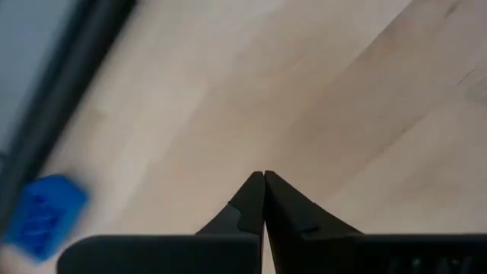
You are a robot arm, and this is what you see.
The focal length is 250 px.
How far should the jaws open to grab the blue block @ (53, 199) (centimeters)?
Something like 4 centimeters.
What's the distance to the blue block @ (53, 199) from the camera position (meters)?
0.17 meters or so.
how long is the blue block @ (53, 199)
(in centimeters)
6 centimeters or so.
